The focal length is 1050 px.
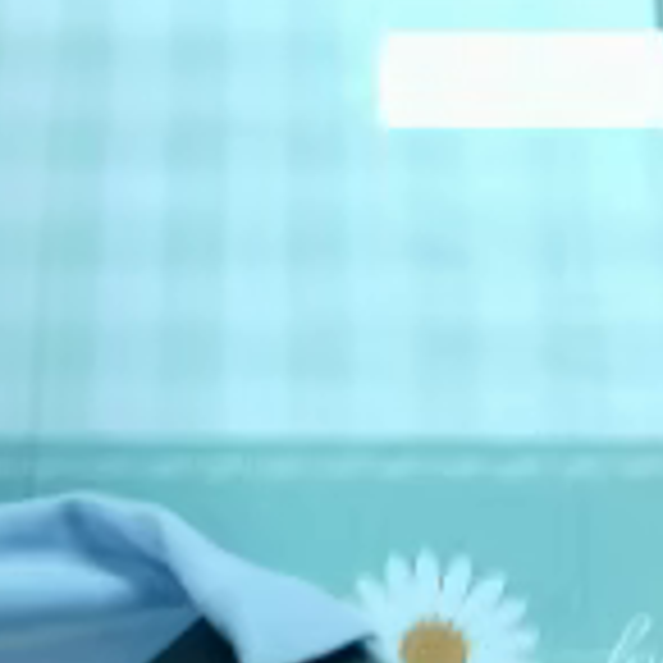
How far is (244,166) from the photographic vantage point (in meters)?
0.726

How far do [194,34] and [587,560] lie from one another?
452mm

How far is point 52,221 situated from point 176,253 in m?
0.087

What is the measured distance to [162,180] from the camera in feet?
2.353

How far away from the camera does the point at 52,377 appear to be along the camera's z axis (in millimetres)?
653

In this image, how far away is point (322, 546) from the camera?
0.618 m

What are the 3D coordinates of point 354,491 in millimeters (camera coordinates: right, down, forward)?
(14, 97, 633)

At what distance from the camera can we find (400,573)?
613mm

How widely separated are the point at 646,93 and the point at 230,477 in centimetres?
39.7

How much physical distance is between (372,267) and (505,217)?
0.317 feet

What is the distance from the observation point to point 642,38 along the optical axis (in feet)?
2.556

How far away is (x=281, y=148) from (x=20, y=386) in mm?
242

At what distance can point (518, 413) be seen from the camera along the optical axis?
66.0 cm

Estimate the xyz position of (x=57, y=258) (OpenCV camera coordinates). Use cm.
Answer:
(-18.2, -4.9, 68.8)

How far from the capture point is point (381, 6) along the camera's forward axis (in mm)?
778

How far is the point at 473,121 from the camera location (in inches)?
29.37

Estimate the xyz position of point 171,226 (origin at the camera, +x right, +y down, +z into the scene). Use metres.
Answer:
(-0.107, -0.070, 0.703)

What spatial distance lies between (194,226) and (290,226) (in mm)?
64
